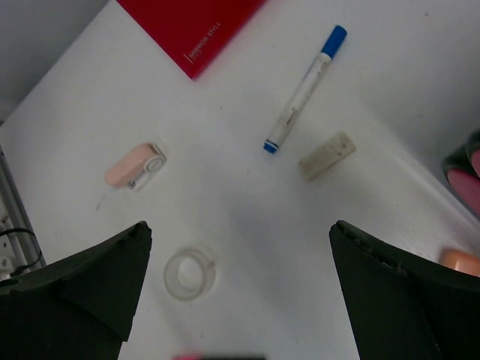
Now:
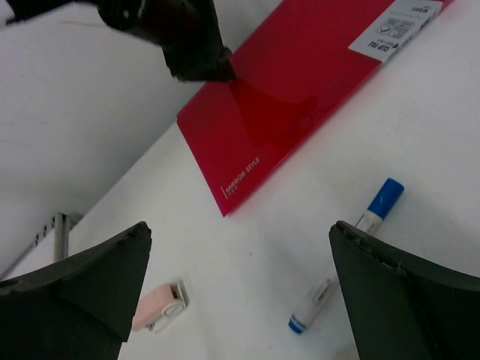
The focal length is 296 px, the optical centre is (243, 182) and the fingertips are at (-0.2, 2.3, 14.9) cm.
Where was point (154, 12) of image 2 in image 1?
out of view
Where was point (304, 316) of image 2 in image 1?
[276, 138]
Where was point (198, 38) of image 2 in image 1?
out of view
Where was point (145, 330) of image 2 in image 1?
[126, 188]
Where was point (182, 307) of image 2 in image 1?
[162, 162]
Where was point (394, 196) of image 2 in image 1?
[340, 39]
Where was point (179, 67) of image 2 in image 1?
out of view
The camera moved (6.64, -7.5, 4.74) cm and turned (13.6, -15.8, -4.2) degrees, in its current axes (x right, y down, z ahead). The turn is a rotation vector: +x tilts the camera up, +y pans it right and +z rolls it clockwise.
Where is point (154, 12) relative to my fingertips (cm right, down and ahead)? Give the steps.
In image 1: out of view, so can't triangulate
Depth ≈ 25.1 cm
Right of the camera ≈ -7.7 cm
Down from the camera ≈ -14.6 cm
Offset = (right, down, depth) − fingertips = (-7.7, -14.6, 25.1) − (-0.2, 2.3, 14.9) = (-7.5, -16.9, 10.2) cm
Would closing now pinch that exact spot? no
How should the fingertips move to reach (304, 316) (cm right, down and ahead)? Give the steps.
In image 1: (276, 138)
Lens distortion: small
Without the rotation = (276, 138) rotated by (-13.6, 15.8, 4.2) degrees = (364, 214)
Disparity in y = 214 − 316 = -102 px
Pixels from centre = 214 − 182 = 32 px
Depth = (focal length × move down − pixels from centre × move ahead) ÷ disparity = (296 × (-7.5) − 32 × 4.74) ÷ (-102) = (-2220 − 151.68) ÷ (-102) = -2371.68 ÷ (-102) = 23.3 cm
Right of the camera ≈ 4.8 cm
Down from the camera ≈ 10.7 cm
Offset = (right, down, depth) − fingertips = (4.8, 10.7, 23.3) − (-0.2, 2.3, 14.9) = (5.0, 8.4, 8.4) cm
Would closing now pinch that exact spot? no
